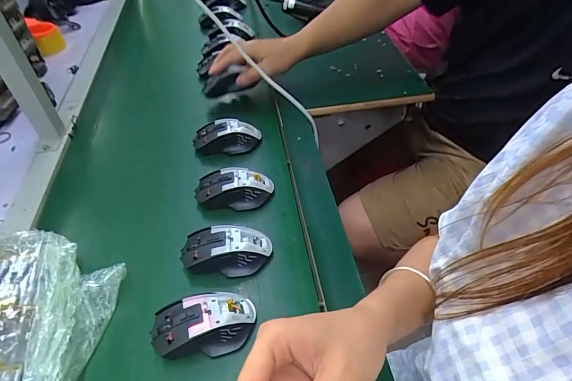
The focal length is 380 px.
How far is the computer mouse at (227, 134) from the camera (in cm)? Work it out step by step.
Opposite edges: (192, 139), (262, 138)
Real span: about 11.8 cm
Span in pixels = sqrt((262 - 192)^2 + (139 - 138)^2) = 70 px
Depth = focal length * real span / span in pixels = 380 * 11.8 / 70 = 64.1 cm
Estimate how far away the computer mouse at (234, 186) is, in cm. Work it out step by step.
Opposite edges: (196, 187), (274, 191)
Real span: about 11.7 cm
Span in pixels = sqrt((274 - 196)^2 + (191 - 187)^2) = 78 px
Depth = focal length * real span / span in pixels = 380 * 11.7 / 78 = 57.0 cm
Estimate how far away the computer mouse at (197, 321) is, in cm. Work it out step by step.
Opposite edges: (151, 328), (254, 326)
Real span: about 11.5 cm
Span in pixels = sqrt((254 - 151)^2 + (328 - 326)^2) = 103 px
Depth = focal length * real span / span in pixels = 380 * 11.5 / 103 = 42.4 cm
